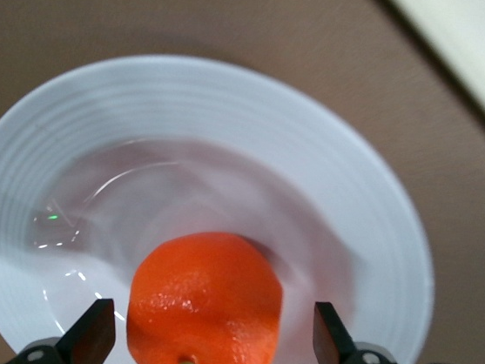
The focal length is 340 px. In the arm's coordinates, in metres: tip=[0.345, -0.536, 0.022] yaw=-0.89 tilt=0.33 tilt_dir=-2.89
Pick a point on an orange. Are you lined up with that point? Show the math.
Orange: pixel (205, 304)
Going straight down, the gripper lands at: (214, 320)
Offset right in the image: about 0.002 m
Offset up in the image: about 0.029 m
Image right, in the arm's axes = (cos(yaw), sin(yaw)) = (cos(-0.89), sin(-0.89)) = (0.629, -0.777)
Image up, in the arm's axes = (-sin(yaw), cos(yaw)) = (0.777, 0.629)
Move = offset right * image right + offset up * image up = 0.002 * (0.629, -0.777) + 0.029 * (0.777, 0.629) = (0.024, 0.017) m
Target = tip + move = (0.345, -0.536) + (0.024, 0.017) = (0.369, -0.519) m
Distance to move = sqrt(0.024^2 + 0.017^2) = 0.029 m
Lined up (within 0.02 m)? 0.029 >= 0.02, so no
